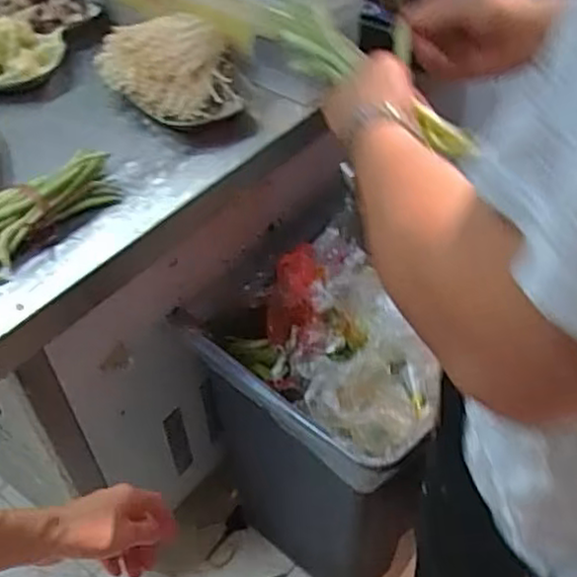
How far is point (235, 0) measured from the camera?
3.421 feet

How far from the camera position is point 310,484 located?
141.4 cm

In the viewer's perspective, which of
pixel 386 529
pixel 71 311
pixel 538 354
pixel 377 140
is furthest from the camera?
pixel 386 529

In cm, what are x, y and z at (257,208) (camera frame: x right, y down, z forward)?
(-4.5, -12.1, 108.2)

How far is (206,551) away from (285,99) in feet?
2.921

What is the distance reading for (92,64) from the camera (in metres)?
1.103

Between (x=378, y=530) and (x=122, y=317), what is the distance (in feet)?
2.350

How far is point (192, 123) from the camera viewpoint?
103.2 centimetres

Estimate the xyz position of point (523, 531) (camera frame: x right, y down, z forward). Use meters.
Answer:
(0.186, 0.192, 0.540)

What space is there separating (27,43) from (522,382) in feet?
3.410

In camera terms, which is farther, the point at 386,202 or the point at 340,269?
the point at 340,269

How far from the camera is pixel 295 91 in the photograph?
3.538 ft

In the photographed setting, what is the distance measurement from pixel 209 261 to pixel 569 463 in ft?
2.175

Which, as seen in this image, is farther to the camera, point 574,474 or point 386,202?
point 574,474

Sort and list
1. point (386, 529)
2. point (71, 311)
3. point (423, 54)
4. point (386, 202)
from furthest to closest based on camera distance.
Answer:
point (386, 529)
point (71, 311)
point (423, 54)
point (386, 202)

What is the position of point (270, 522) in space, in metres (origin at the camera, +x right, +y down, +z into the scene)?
(-0.035, 0.480, 1.436)

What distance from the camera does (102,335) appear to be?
3.018 ft

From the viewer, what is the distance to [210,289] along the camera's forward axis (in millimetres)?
1082

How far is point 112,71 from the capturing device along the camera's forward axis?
1076 mm

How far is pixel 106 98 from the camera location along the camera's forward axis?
1.067 meters

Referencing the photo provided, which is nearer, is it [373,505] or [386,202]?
[386,202]

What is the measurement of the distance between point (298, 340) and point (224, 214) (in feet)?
0.690

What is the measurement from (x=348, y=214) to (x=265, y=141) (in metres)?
0.174
